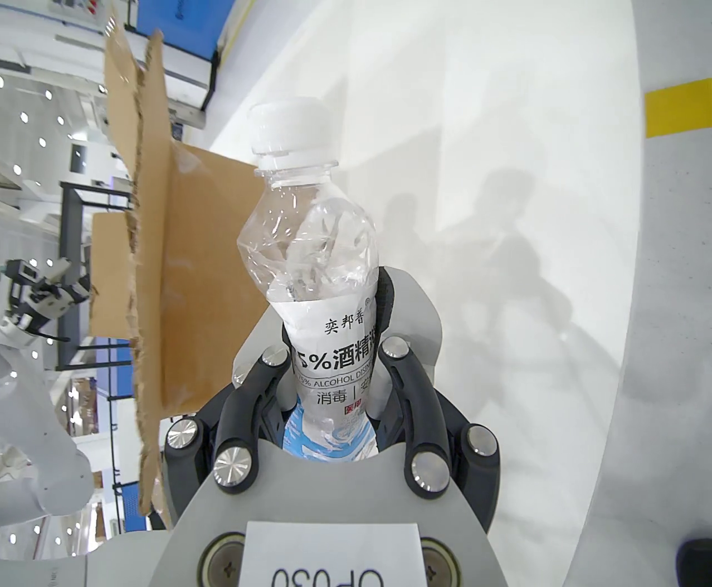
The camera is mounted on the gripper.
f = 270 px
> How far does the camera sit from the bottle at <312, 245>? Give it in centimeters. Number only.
8.1
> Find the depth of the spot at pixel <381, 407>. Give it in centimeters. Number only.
8.9
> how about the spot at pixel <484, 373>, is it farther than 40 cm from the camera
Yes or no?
no
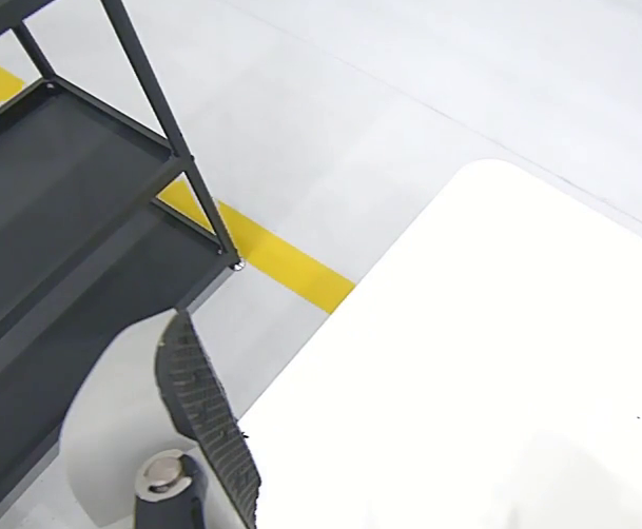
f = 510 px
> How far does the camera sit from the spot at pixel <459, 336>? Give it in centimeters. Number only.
45.4
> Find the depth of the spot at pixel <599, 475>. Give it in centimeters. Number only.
37.2
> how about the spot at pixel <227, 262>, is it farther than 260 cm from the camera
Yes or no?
no
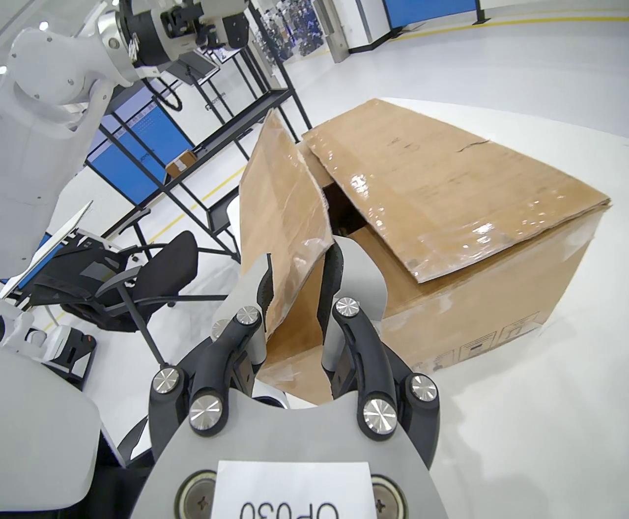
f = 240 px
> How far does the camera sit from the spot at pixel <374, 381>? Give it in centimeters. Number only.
6.5
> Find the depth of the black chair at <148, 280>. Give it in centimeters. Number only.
116.6
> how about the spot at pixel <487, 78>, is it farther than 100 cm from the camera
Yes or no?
yes
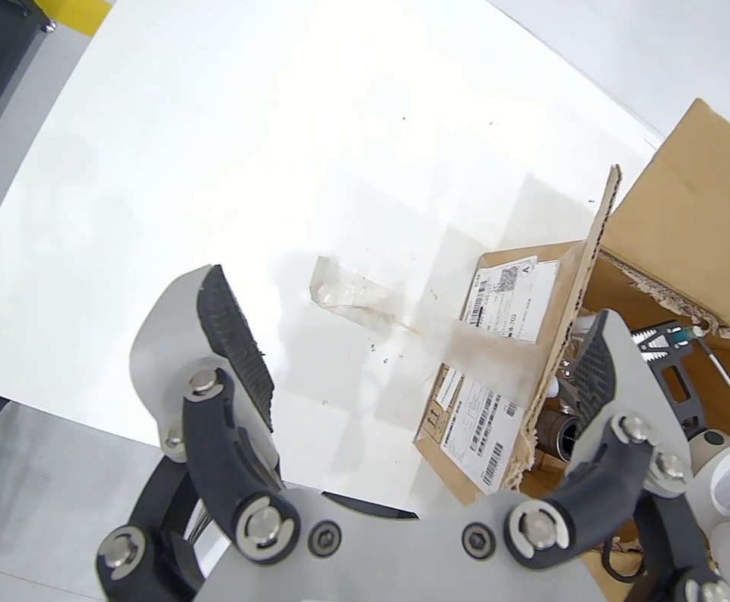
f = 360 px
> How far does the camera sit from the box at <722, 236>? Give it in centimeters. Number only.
26.3
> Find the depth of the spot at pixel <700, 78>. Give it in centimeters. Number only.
126.0
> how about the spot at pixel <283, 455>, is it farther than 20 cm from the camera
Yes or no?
yes
